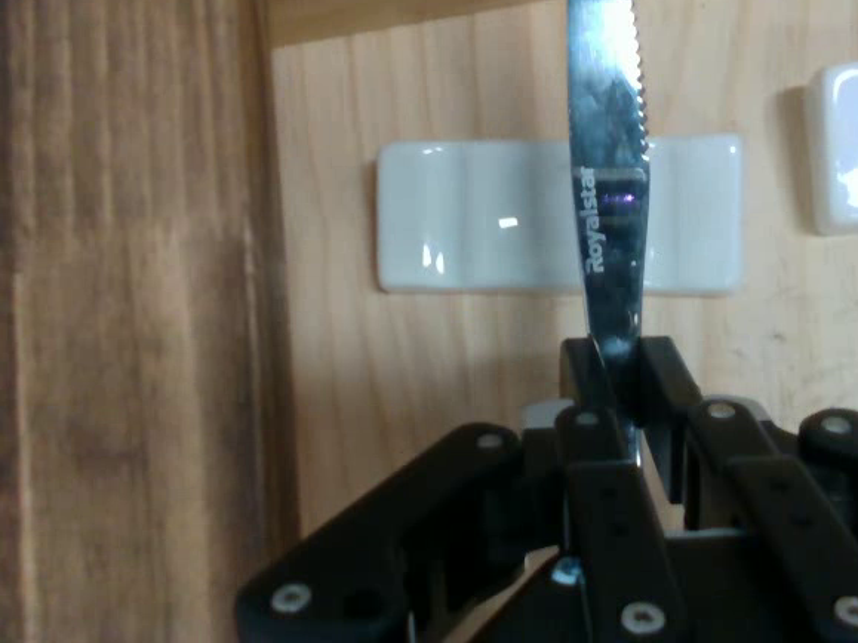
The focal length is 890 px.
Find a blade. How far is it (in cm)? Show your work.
Location: (608, 105)
Edge pixels: (573, 167), (648, 164)
Span in pixels = √((648 − 573)² + (167 − 164)²) = 75 px
Actual span ≈ 1.5 cm
Depth = focal length × actual span / span in pixels = 890 × 1.5 / 75 = 17.8 cm
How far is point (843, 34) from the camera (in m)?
0.26
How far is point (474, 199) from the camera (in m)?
0.25
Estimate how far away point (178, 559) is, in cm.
16.5
